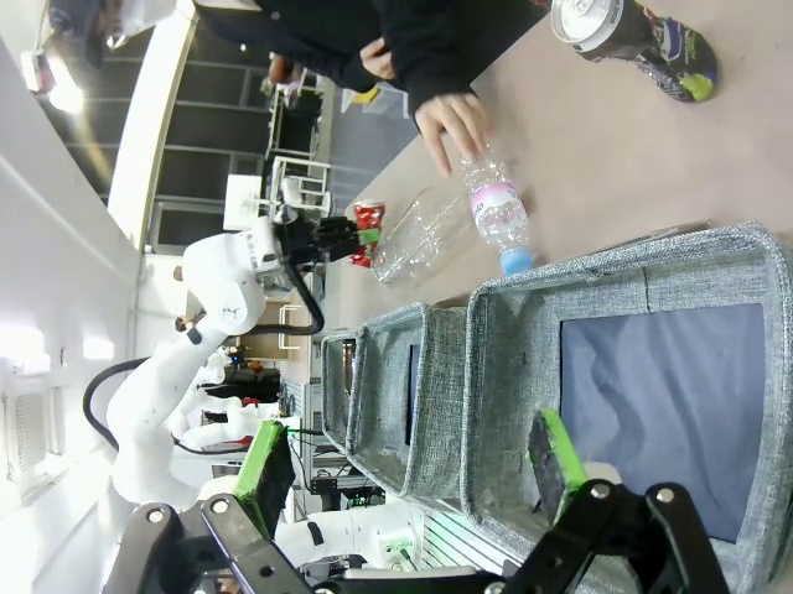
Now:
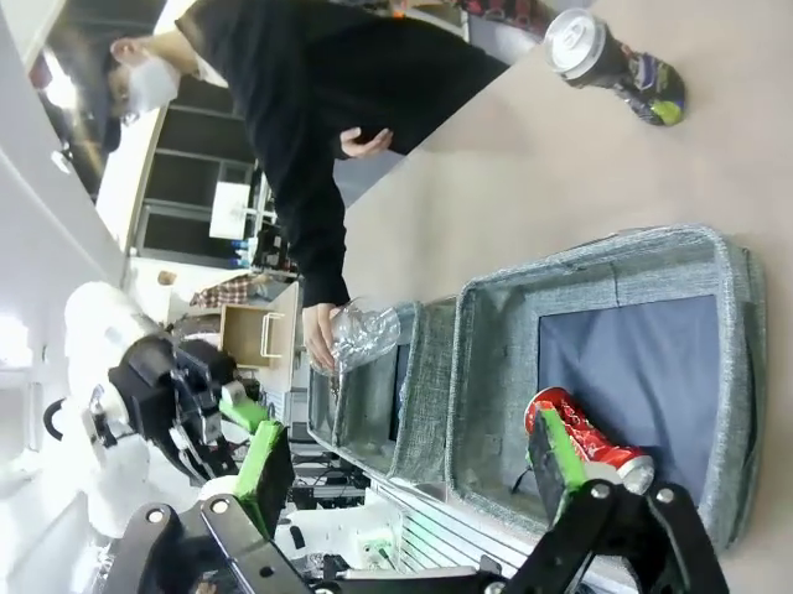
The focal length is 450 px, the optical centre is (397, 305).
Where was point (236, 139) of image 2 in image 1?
[244, 130]
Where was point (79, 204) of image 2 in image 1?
[89, 205]
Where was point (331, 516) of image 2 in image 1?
[350, 516]
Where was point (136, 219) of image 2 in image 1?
[149, 216]
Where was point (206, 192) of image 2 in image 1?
[217, 185]
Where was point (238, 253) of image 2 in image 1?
hidden
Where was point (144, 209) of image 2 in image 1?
[156, 206]
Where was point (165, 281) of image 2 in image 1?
[181, 276]
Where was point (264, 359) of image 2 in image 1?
[282, 351]
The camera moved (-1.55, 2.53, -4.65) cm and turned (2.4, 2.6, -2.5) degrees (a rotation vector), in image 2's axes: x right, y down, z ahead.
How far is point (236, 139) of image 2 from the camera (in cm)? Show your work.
In image 1: (244, 130)
Lens distortion: too large to triangulate
Depth by eye ≈ 550.3 cm
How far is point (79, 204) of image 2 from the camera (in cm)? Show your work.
In image 1: (89, 205)
Lens distortion: too large to triangulate
Depth by eye ≈ 330.2 cm
